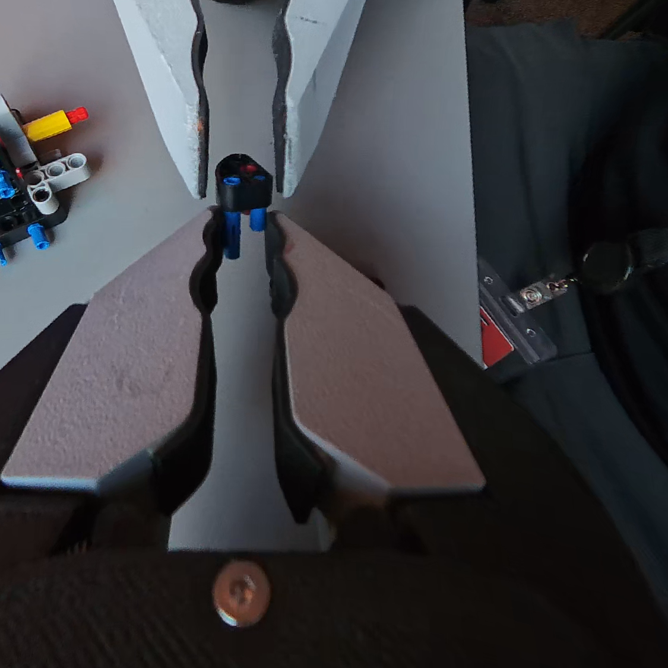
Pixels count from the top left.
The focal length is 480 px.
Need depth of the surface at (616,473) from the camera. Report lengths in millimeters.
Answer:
It's about 301 mm away.
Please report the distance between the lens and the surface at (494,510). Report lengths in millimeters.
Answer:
It's 71 mm away.
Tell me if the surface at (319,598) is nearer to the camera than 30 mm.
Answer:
Nope.
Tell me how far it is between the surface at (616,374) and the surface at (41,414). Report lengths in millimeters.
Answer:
Roughly 302 mm in a straight line.
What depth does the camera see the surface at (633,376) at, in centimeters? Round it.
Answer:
29 cm.
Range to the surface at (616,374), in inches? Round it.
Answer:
It's about 12 in away.
